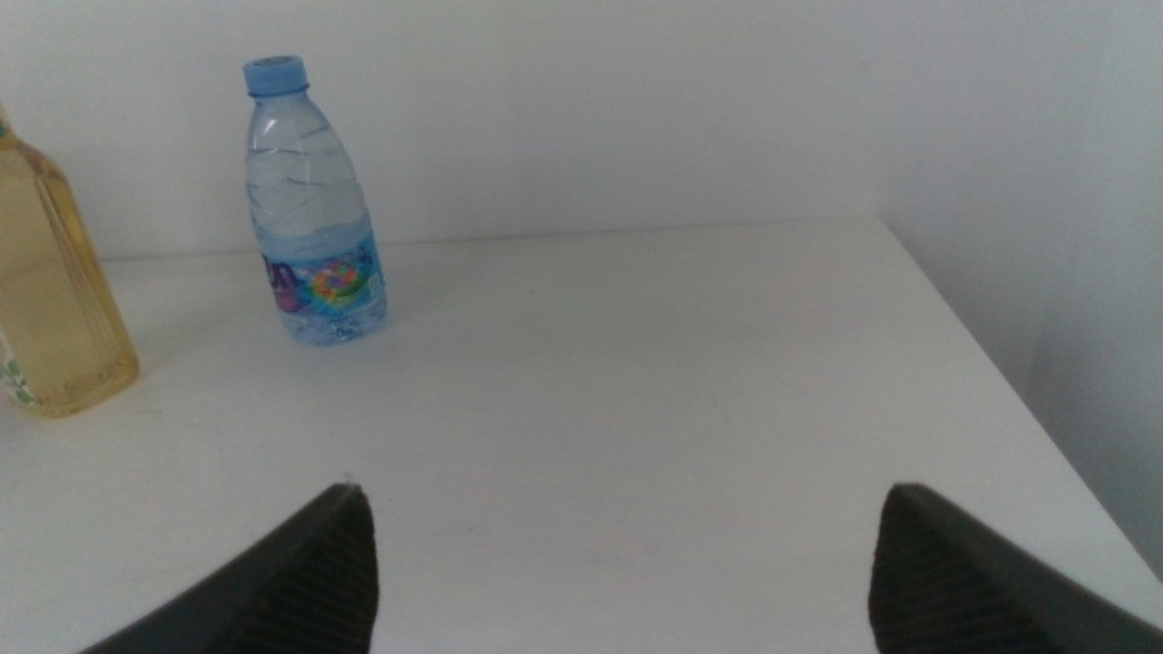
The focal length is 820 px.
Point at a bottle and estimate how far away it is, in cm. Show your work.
Pixel: (309, 209)
Edges: (263, 58), (346, 340)
Size in pixels = sqrt((346 - 263)**2 + (340 - 58)**2) = 294 px
Actual size ~ 17.0 cm
Distance = focal length * actual size / size in pixels = 820 * 17.0 / 294 = 47.4 cm
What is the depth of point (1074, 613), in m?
0.08
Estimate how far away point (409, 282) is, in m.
0.59
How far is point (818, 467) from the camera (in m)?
0.39
